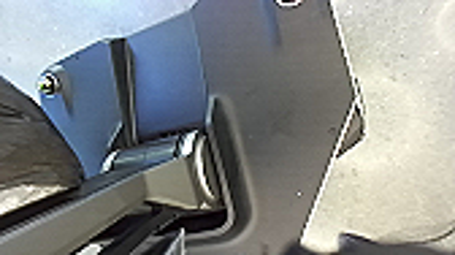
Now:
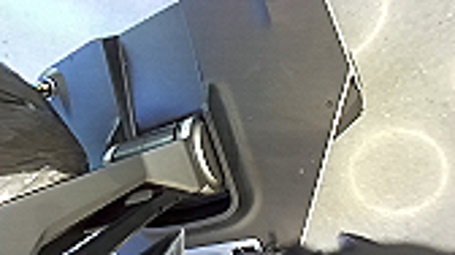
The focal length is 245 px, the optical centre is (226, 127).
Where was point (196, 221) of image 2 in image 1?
[190, 233]
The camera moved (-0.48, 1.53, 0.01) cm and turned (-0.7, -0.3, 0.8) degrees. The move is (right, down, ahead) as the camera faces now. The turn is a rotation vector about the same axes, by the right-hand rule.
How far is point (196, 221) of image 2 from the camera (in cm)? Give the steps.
Match in image 1: (190, 233)
Lens distortion: small
Corrected for the turn = (190, 233) rotated by (0.7, 0.3, -0.8) degrees = (193, 230)
Parallax in y = 230 - 221 = 9 px, too small to triangulate
Depth by eye ~ 40.2 cm
